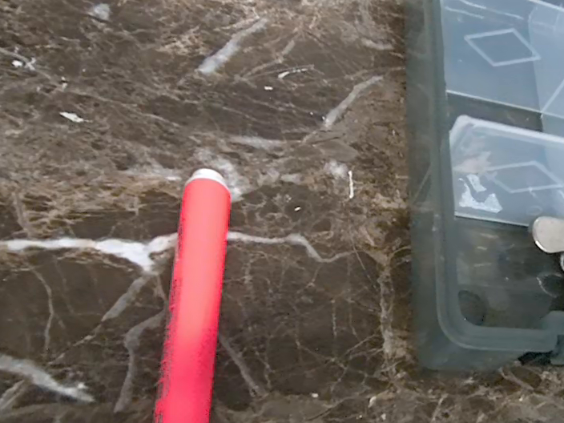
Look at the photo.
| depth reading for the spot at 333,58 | 25.9 centimetres |
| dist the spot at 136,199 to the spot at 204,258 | 3.8 centimetres |
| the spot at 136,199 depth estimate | 21.6 centimetres |
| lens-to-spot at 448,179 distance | 17.5 centimetres |
